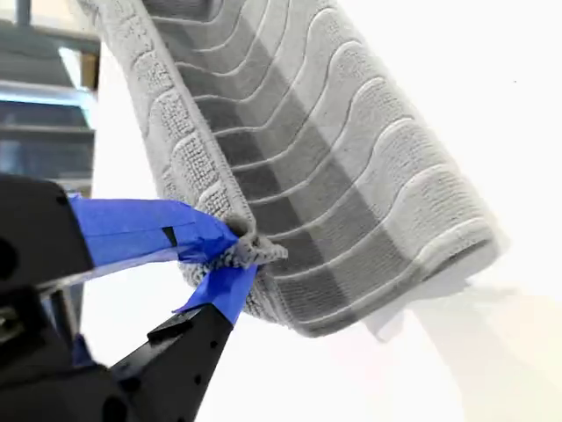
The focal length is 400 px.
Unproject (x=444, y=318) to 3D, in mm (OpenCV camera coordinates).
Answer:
(64, 43, 160)

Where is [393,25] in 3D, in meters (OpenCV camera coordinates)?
(0.047, -0.079, 0.170)

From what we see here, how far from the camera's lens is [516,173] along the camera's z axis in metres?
0.14

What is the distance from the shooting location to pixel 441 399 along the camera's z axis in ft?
0.53

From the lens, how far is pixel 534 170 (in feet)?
0.44

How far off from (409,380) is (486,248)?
0.222 ft

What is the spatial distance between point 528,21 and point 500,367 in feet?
0.40

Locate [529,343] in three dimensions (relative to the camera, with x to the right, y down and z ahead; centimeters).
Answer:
(8.5, 4.6, 13.8)

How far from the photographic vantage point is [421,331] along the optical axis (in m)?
0.17

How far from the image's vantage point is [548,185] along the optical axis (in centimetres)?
13.2

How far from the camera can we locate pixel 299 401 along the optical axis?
225 millimetres

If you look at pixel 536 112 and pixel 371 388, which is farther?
pixel 371 388

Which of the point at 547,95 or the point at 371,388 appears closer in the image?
the point at 547,95

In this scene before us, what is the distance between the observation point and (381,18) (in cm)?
17.4

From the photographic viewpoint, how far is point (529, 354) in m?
0.14

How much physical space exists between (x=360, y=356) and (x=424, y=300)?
0.154 feet

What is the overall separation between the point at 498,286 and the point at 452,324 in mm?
24

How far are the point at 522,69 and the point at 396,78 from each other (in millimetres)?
49

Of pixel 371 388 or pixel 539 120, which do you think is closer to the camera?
pixel 539 120

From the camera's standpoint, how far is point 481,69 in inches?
5.71

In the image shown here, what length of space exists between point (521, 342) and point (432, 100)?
9.6cm
